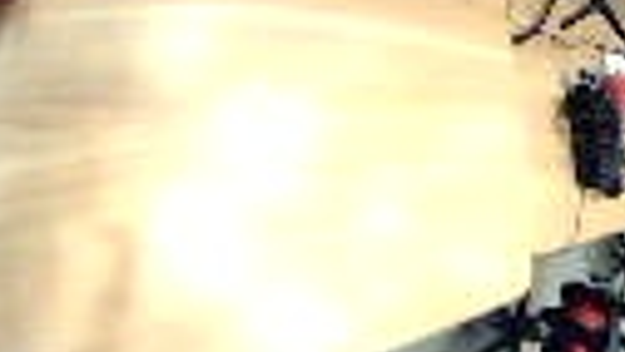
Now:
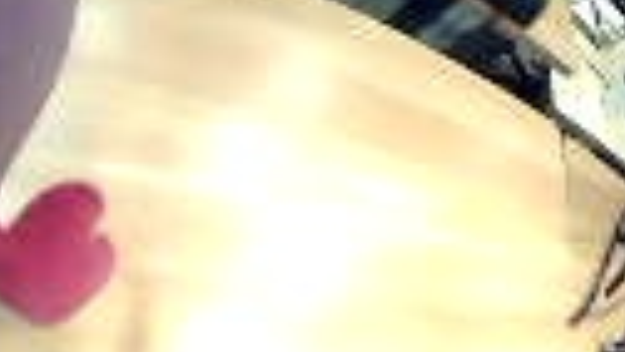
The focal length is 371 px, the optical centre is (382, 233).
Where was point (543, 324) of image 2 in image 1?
[470, 6]
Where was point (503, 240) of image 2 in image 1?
out of view
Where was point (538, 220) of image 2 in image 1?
out of view
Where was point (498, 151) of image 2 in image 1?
out of view
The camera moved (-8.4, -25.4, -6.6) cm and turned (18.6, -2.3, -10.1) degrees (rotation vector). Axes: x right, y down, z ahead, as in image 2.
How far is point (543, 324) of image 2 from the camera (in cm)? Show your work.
In image 1: (470, 6)
Lens distortion: too large to triangulate
Estimated depth ≈ 53.8 cm
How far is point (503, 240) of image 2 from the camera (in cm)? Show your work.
In image 1: out of view, so can't triangulate
Estimated depth ≈ 51.2 cm
